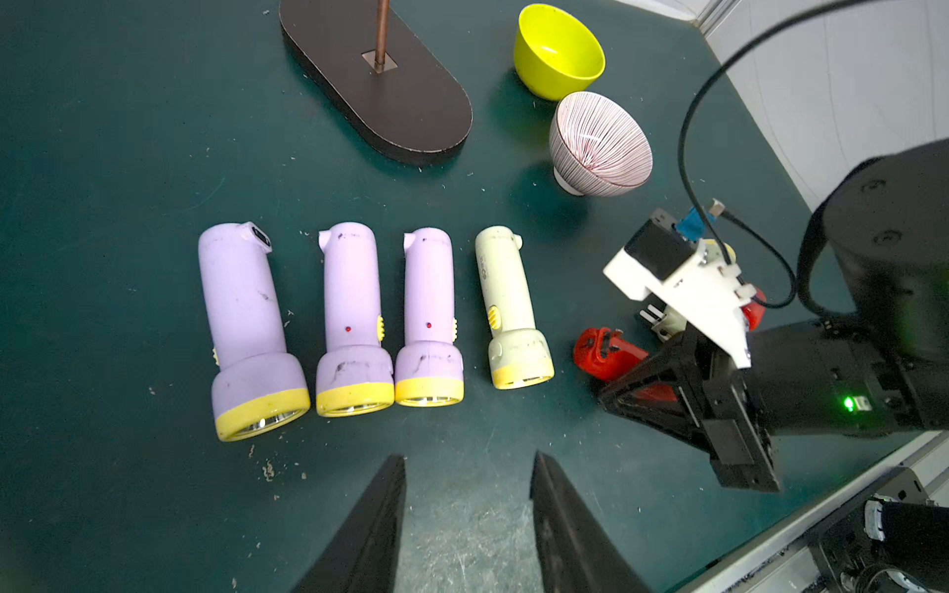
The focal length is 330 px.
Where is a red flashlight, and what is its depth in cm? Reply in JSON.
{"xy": [604, 354], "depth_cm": 26.1}
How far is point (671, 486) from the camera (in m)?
0.276
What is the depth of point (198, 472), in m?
0.185
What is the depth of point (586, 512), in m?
0.071
